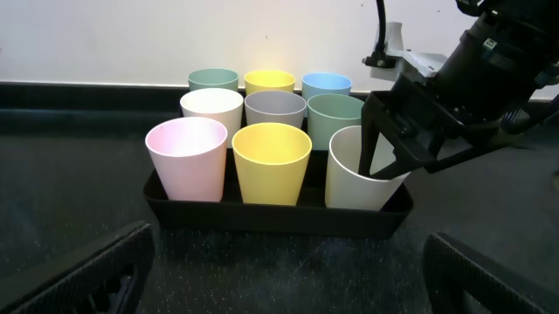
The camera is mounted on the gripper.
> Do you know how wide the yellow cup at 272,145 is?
The width across the yellow cup at 272,145 works out to 6.3cm.
